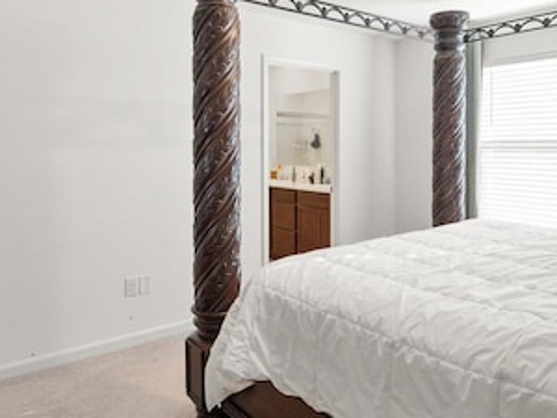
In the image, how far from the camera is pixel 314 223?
495cm

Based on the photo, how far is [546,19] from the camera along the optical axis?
297cm

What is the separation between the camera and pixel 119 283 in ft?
11.0

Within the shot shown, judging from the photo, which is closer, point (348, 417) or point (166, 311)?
point (348, 417)

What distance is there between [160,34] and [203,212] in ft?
5.77

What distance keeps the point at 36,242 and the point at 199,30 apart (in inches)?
69.1

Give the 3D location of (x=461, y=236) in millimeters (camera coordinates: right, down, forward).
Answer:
(992, 138, 2634)

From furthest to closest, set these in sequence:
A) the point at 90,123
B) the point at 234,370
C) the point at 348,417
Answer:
the point at 90,123 > the point at 234,370 > the point at 348,417

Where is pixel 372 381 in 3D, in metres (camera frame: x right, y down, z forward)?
(0.29, 0.51, 1.54)

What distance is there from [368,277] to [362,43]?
3327mm

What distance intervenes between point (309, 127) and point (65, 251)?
12.1ft

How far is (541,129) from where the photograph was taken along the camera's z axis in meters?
3.84

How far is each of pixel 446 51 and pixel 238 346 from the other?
240cm

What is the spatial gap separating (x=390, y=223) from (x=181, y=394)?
290cm

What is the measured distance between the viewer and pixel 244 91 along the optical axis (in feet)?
12.3

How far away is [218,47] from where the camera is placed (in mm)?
2088

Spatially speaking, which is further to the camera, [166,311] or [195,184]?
[166,311]

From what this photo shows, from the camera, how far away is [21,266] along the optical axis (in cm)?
300

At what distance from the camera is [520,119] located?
3.96 m

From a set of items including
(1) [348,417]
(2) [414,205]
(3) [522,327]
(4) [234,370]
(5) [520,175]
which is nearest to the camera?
(3) [522,327]

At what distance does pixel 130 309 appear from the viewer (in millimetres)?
3437

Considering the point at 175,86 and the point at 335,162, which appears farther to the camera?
the point at 335,162

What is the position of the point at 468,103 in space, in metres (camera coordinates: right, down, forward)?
(1.69, -0.95, 4.19)
